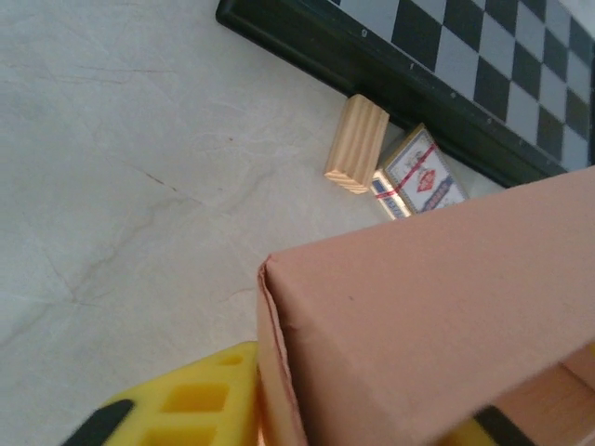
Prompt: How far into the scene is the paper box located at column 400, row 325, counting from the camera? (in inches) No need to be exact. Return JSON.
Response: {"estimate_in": 2}

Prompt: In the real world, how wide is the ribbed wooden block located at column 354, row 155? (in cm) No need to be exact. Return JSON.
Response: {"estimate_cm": 3}

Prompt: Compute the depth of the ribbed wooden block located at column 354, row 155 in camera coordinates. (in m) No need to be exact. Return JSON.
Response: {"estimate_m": 0.23}

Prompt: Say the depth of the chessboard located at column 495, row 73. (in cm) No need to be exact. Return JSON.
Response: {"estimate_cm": 27}

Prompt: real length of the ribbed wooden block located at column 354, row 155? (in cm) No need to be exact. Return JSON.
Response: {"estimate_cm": 6}

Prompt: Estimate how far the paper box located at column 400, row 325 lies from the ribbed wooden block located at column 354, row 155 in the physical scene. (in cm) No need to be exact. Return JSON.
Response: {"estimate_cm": 19}

